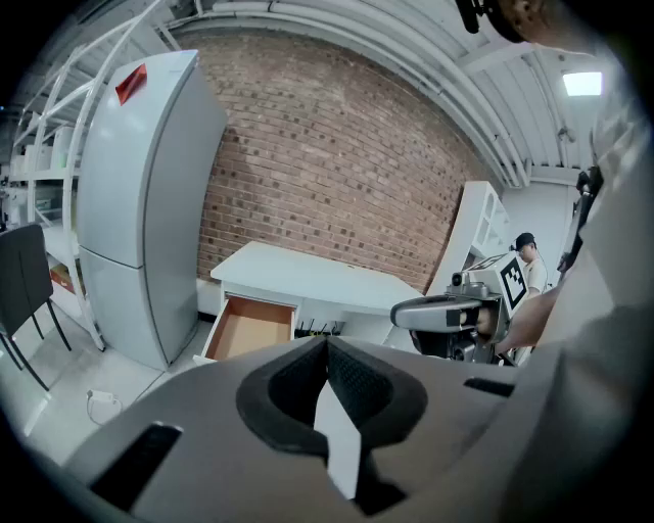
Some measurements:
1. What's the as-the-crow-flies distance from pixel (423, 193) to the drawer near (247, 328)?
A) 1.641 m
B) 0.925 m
A)
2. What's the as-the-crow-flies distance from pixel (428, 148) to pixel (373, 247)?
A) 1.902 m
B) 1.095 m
B)
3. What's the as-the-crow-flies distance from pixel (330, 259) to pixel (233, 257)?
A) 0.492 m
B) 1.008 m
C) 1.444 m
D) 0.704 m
D)
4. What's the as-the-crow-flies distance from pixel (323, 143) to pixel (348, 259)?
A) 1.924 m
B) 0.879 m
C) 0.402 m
B)
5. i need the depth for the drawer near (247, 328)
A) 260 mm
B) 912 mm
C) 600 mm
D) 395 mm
C)
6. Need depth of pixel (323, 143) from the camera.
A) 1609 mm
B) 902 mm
B)
